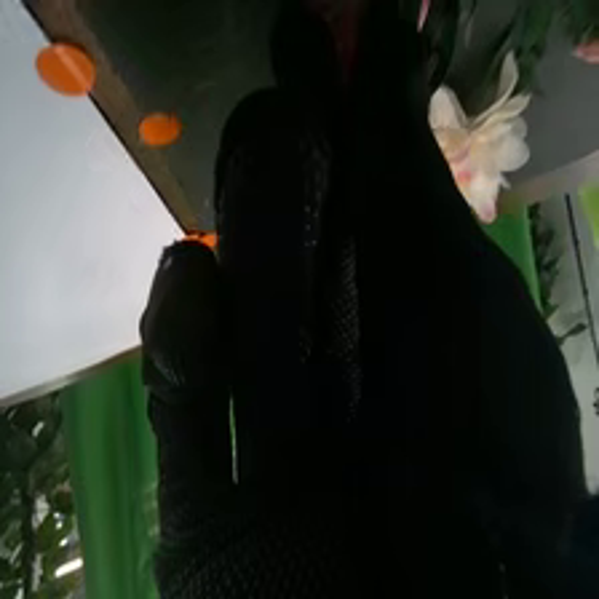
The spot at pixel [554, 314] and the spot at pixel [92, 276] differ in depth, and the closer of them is the spot at pixel [92, 276].
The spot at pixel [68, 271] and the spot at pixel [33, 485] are 3.089 m apart.
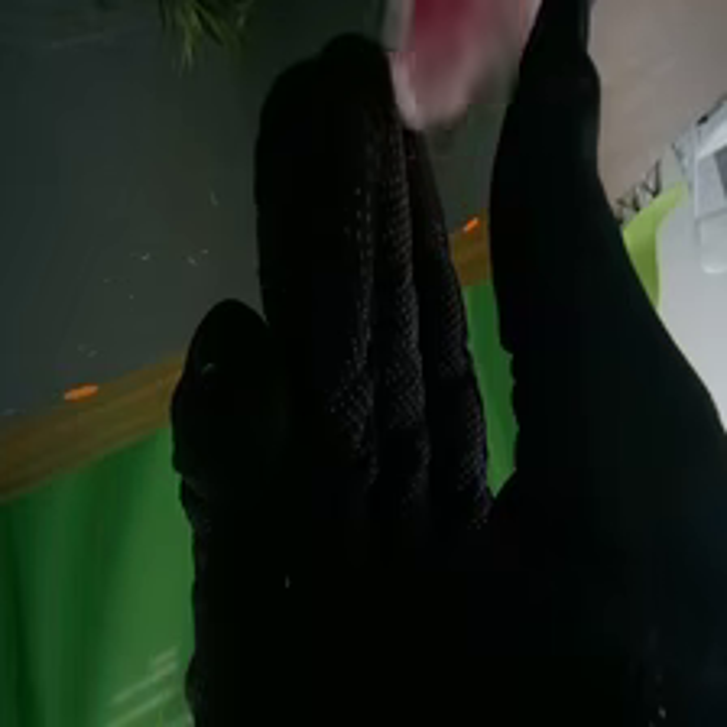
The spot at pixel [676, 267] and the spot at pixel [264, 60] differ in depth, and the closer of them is the spot at pixel [264, 60].
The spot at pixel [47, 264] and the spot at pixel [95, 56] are 0.080 m apart.
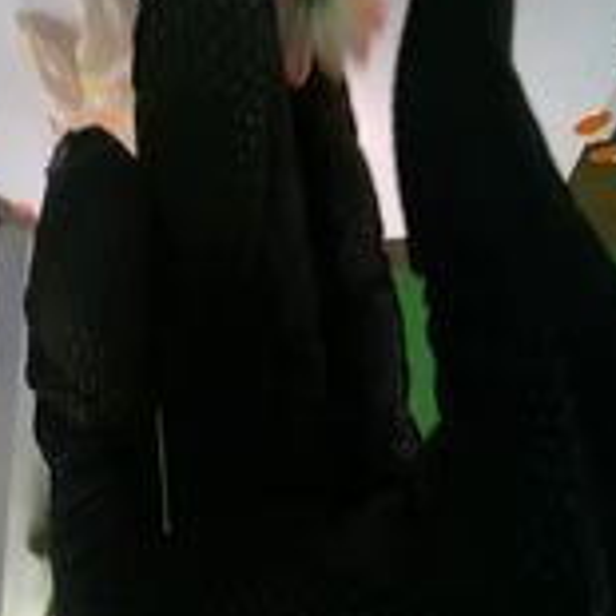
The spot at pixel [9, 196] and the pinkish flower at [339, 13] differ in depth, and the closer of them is the pinkish flower at [339, 13].
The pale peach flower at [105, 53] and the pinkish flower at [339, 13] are 0.072 m apart.
